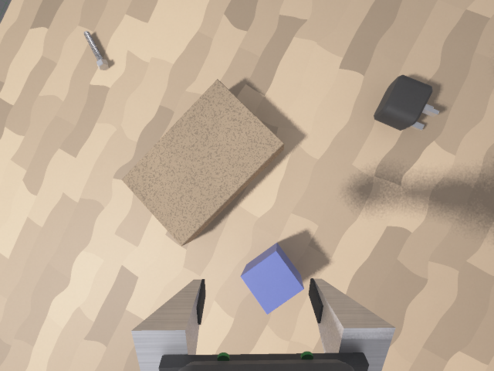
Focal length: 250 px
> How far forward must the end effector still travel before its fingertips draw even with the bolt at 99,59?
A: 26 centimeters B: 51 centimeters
A
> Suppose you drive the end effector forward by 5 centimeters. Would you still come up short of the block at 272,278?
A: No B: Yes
B
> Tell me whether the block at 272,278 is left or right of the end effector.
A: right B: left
A
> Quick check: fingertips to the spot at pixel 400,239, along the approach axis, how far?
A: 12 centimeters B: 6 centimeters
A
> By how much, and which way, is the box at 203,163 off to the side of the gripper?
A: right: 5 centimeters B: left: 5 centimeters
B
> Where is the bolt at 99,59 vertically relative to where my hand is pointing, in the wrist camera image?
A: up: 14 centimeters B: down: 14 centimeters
A
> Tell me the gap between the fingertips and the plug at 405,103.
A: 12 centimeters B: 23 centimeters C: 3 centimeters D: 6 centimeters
B
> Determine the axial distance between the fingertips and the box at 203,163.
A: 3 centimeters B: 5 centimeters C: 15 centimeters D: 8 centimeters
C
